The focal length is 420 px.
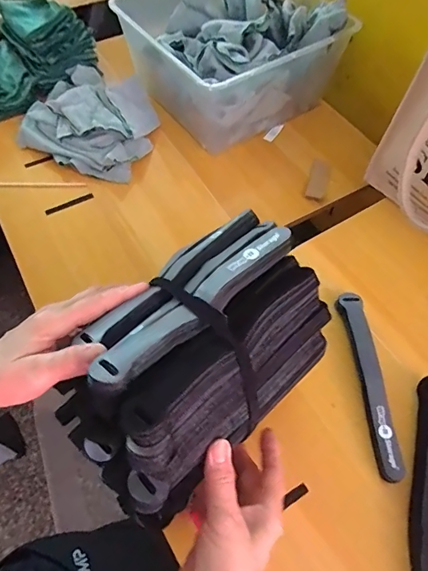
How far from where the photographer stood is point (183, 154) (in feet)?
2.54

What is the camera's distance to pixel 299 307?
34.5 cm

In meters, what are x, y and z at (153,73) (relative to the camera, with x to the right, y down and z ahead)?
(-0.104, -0.361, 0.711)

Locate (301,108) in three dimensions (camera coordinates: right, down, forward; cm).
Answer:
(15.5, -31.2, 73.6)

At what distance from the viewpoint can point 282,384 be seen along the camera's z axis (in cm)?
34.7

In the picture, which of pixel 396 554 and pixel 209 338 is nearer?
pixel 209 338

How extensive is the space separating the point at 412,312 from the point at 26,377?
17.06 inches

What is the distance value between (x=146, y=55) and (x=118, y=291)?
53.4 cm

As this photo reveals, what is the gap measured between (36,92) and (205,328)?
63.4 centimetres

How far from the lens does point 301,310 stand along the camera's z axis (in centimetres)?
34.8

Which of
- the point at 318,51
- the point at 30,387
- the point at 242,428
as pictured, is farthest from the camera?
the point at 318,51

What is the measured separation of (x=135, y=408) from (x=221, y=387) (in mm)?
65

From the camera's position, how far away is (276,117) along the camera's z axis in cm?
70.6

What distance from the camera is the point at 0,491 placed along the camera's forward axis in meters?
0.89

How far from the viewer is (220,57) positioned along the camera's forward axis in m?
0.62

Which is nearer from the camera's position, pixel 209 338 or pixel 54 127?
pixel 209 338

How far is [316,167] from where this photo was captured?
656 millimetres

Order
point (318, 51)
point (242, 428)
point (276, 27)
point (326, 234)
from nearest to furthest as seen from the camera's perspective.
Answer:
point (242, 428), point (326, 234), point (318, 51), point (276, 27)

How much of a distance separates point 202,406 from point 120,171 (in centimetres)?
47.7

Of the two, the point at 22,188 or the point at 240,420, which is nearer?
the point at 240,420

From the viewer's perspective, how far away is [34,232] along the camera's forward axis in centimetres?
63.0

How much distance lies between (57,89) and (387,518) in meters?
0.78

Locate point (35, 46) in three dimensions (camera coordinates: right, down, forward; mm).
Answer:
(-304, -407, 713)
